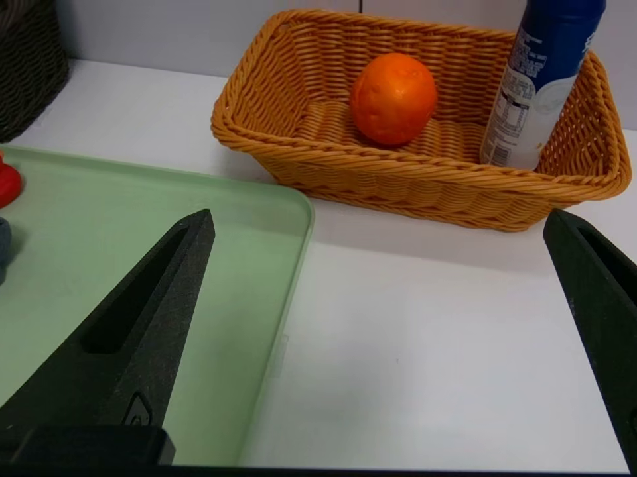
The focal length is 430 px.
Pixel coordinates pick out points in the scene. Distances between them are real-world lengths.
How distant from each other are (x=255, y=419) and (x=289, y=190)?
0.182 metres

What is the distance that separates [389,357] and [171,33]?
404 millimetres

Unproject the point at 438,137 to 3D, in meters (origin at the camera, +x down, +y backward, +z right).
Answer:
(-0.098, -0.411, 0.117)

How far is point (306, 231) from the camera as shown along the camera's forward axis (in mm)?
354

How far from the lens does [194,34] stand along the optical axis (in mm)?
461

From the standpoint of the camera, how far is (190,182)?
38.6cm

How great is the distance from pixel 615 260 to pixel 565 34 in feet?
0.764

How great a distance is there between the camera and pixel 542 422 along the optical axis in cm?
26.1

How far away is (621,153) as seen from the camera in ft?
0.919

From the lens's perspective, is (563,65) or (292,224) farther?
(292,224)

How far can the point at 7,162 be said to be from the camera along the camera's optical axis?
0.412m

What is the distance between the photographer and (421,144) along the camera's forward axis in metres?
0.406

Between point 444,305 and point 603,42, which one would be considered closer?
point 444,305

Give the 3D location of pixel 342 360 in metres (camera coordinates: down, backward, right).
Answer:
(0.082, -0.290, 0.017)

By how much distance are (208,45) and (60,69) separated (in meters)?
0.161

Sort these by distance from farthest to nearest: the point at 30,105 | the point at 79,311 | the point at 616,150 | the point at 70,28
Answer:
1. the point at 70,28
2. the point at 30,105
3. the point at 79,311
4. the point at 616,150

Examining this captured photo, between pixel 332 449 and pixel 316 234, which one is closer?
pixel 332 449

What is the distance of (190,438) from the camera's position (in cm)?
26.2

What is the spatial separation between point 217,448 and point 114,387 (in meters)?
0.219

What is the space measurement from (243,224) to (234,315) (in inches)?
3.25

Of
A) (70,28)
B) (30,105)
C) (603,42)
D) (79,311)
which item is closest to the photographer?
(79,311)

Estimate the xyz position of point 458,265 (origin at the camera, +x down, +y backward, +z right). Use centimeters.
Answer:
(2.1, -33.4, 11.1)

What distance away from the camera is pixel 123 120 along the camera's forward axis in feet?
1.483
